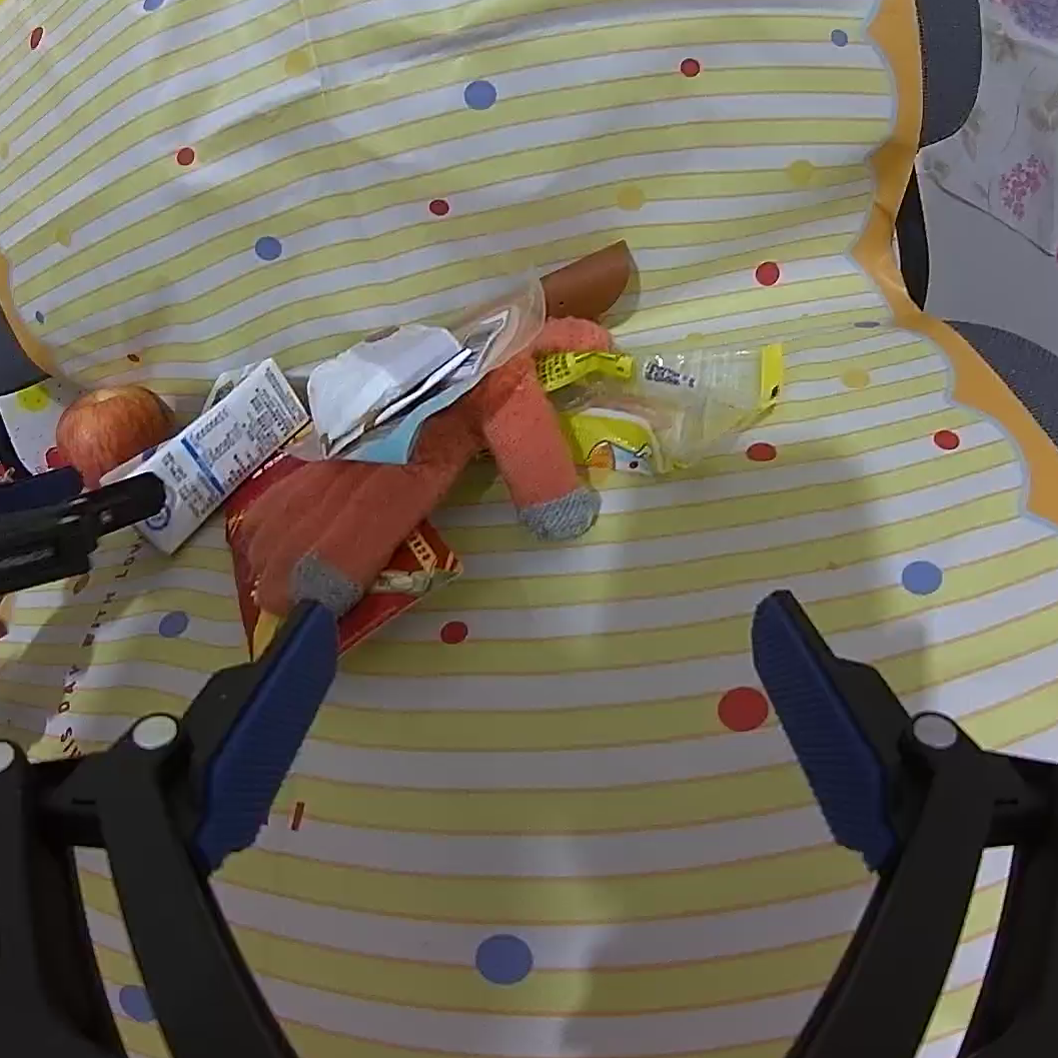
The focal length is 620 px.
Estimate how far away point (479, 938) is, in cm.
12.4
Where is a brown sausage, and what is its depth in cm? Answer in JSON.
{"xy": [595, 274], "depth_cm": 30.8}
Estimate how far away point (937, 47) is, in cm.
21.8
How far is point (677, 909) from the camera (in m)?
0.12
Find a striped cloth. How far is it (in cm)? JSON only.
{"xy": [545, 775], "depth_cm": 16.1}
